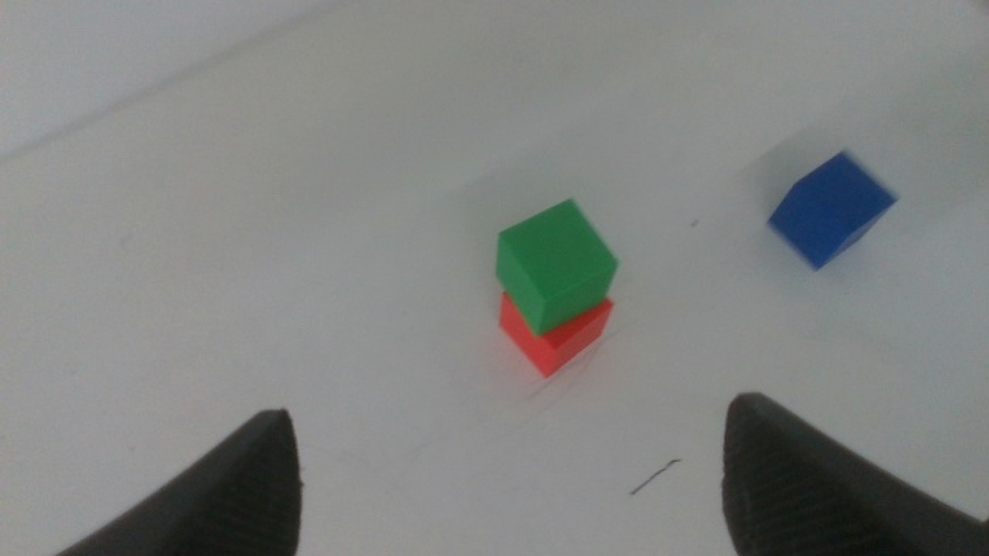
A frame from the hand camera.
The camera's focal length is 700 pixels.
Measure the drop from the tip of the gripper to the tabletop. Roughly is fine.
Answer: The drop is 0.32 meters.
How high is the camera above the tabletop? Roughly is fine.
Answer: It's 0.43 meters up.
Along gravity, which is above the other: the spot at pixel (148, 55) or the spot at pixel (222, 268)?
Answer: The spot at pixel (148, 55) is higher.
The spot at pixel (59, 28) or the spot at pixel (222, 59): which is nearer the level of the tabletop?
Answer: It's the spot at pixel (222, 59).
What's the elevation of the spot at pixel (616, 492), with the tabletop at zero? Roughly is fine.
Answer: It's 0.00 meters up.
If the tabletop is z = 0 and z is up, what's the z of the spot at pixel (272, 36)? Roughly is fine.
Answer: Its height is 0.03 meters.
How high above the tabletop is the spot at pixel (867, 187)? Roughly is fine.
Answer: It's 0.07 meters up.
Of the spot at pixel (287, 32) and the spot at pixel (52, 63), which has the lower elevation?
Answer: It's the spot at pixel (287, 32).
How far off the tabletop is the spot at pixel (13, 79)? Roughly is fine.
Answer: Its height is 0.09 meters.
